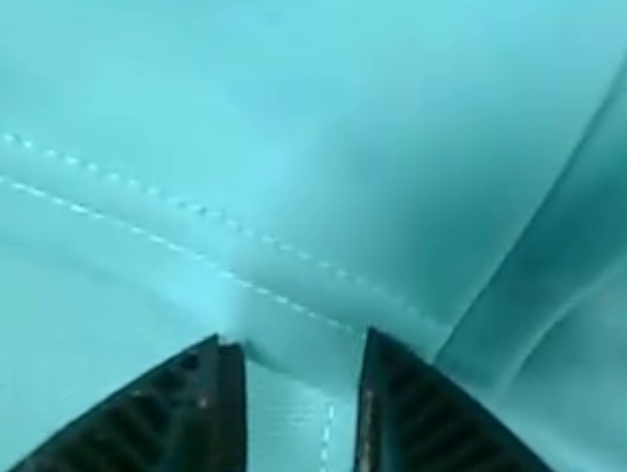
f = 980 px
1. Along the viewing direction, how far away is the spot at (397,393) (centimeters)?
11.7 cm
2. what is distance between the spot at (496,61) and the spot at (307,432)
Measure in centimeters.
5.9 cm
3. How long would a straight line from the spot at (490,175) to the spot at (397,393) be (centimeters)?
2.9 cm
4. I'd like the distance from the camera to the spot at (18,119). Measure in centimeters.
12.8 cm
